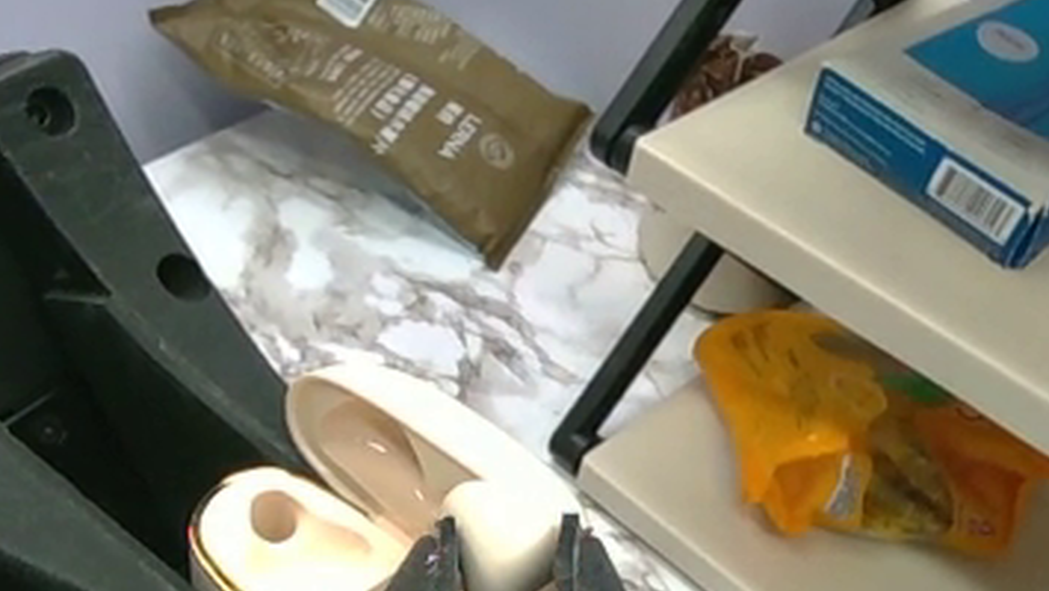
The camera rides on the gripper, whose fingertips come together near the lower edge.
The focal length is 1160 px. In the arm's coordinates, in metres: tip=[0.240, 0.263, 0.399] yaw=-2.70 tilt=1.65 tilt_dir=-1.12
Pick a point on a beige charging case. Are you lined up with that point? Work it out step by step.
Beige charging case: pixel (294, 557)
Going straight down, the gripper lands at: (513, 567)
Offset right in the image ≈ -0.030 m
Offset up in the image ≈ 0.012 m
Image right, in the arm's axes = (cos(yaw), sin(yaw)) = (cos(-2.70), sin(-2.70)) = (-0.904, -0.427)
Image up, in the arm's axes = (-sin(yaw), cos(yaw)) = (0.427, -0.904)
Move = offset right × image right + offset up × image up = -0.030 × (-0.904, -0.427) + 0.012 × (0.427, -0.904) = (0.032, 0.002) m
New position = tip + move = (0.240, 0.263) + (0.032, 0.002) = (0.272, 0.265) m
Distance to move = √(0.032² + 0.002²) = 0.032 m
Lined up (within 0.02 m)? 0.032 ≥ 0.02, so no
